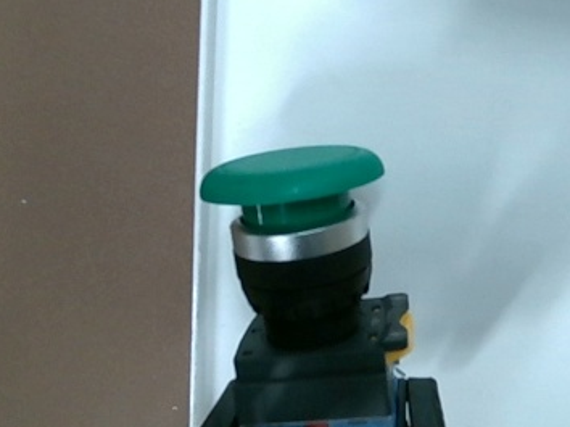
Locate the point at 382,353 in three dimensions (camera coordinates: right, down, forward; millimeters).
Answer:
(19, 28, 123)

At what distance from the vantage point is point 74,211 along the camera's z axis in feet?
0.870

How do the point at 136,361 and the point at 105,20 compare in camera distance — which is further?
the point at 136,361

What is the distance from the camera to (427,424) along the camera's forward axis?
0.133 m

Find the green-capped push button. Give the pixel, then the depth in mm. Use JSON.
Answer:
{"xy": [308, 326], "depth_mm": 128}

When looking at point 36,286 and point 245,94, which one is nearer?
point 245,94

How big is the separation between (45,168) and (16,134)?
0.056ft

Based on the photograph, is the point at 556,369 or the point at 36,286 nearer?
the point at 556,369

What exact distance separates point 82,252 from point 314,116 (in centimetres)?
11.5

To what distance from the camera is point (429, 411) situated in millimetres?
138

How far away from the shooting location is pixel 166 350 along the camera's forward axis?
0.894 ft

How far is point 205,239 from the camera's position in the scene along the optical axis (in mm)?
247

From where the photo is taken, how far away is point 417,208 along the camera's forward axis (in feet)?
0.745

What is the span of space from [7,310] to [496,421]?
8.16 inches

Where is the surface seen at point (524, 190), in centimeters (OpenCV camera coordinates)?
(8.8, -0.8, 22.0)

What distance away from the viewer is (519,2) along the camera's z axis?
195mm

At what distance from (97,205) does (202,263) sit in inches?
2.06

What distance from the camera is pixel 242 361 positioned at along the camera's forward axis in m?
0.130
